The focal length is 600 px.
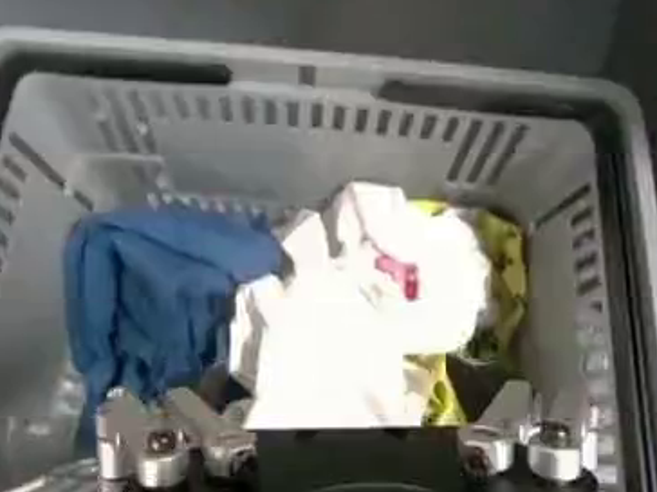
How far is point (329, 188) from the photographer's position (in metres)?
0.525

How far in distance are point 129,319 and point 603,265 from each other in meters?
0.373

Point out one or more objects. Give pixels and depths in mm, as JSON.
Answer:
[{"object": "grey basket", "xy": [282, 63], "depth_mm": 399}]

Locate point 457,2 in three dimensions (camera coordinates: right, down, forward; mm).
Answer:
(153, -289, 702)

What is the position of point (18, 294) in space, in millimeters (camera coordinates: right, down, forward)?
(-235, 37, 444)

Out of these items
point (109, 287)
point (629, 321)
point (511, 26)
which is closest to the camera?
point (629, 321)

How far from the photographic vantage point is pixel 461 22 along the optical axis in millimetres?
692

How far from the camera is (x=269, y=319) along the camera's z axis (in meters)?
0.475

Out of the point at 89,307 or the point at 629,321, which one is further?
the point at 89,307

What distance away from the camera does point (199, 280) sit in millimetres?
481

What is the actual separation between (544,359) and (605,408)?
9.0 centimetres

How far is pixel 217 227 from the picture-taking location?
0.493 m

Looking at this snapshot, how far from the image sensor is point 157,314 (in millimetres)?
488

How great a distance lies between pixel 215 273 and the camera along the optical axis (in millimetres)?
485

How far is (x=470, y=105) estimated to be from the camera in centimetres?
41.6

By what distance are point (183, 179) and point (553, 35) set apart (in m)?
0.459

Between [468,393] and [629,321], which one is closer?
[629,321]

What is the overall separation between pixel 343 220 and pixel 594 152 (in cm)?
20.2
